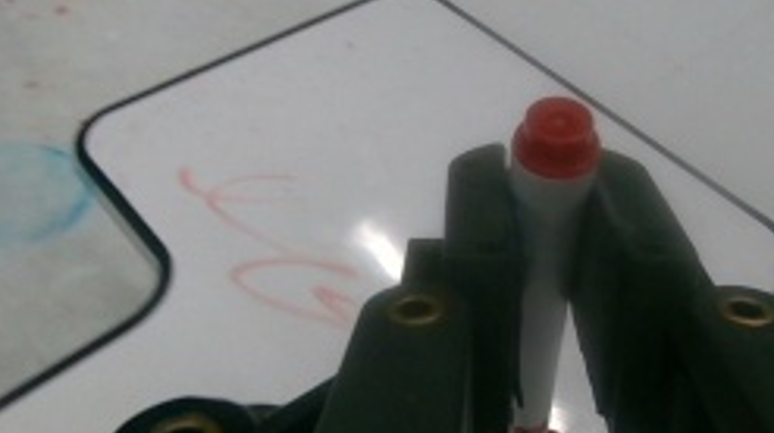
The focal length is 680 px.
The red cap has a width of 0.011 meters.
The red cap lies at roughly 0.088 meters from the camera.
